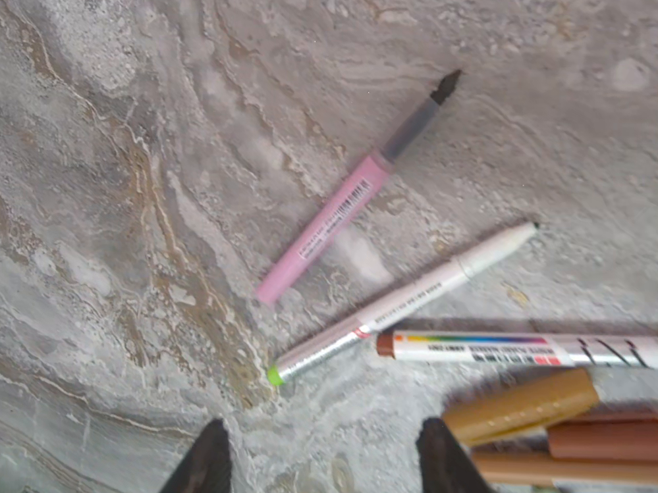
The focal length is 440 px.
Query: Treating the picture as a map oriented with north at the top, which is further south: the brown pen @ x=645, y=474 or the brown-ended white pen @ x=575, y=351?
Result: the brown pen
Query: Quick one: tapping the brown-ended white pen @ x=575, y=351 to move it nearer the green-ended white pen @ x=404, y=299. left or right side, as seen in the image?
Result: right
Query: If x increases rightward in the image, is the image x of the green-ended white pen @ x=404, y=299 minus the image x of the brown-ended white pen @ x=575, y=351 positive or negative?
Result: negative
